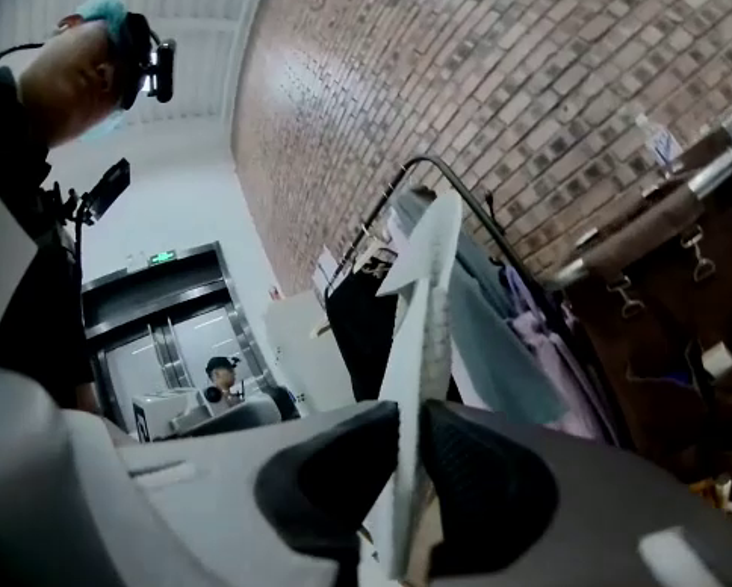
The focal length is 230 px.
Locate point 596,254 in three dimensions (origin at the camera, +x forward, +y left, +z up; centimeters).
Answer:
(18.0, -26.6, 4.6)

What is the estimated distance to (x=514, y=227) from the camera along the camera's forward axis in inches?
24.07

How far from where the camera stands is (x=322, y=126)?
1229 mm

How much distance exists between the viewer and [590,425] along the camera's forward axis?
297 millimetres

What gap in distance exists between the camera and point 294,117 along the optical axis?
1.469 metres

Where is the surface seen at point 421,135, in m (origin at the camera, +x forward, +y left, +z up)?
(0.764, -0.193, 0.622)

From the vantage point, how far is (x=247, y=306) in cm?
256.3

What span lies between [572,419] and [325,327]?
0.984 m

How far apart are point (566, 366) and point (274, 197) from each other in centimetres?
247.9

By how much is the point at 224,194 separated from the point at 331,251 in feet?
8.310

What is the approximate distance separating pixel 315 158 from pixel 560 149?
1.391 m

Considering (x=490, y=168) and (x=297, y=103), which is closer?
(x=490, y=168)

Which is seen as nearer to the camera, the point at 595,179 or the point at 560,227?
the point at 595,179

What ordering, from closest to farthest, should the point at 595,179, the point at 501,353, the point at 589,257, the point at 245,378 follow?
the point at 589,257
the point at 501,353
the point at 595,179
the point at 245,378

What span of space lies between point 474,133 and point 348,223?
2.782 feet

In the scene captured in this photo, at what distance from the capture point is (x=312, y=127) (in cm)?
131.9

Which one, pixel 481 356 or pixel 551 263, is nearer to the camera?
pixel 481 356

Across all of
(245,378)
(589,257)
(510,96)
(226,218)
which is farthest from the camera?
(226,218)

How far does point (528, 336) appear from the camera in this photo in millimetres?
374

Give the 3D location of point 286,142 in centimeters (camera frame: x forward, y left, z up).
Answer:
(165.4, 68.5, 120.1)

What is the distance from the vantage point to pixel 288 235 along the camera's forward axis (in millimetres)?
2116

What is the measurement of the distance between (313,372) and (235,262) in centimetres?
186.5

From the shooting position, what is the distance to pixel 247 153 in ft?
8.385
